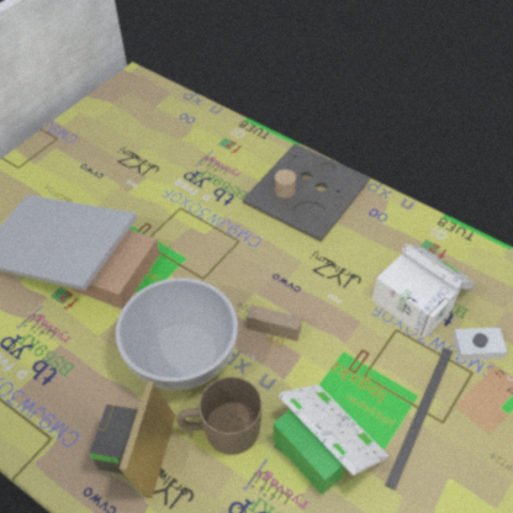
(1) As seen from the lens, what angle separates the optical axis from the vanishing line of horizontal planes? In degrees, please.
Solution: Around 52°
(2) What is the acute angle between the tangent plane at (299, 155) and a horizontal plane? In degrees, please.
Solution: Around 0°
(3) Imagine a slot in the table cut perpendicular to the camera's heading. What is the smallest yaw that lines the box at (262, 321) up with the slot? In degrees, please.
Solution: Around 17°
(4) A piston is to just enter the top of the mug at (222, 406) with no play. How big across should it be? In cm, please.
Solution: Around 7.0 cm
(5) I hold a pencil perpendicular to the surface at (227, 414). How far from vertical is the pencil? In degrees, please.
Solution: Around 0°
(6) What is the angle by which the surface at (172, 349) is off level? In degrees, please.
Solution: Around 0°
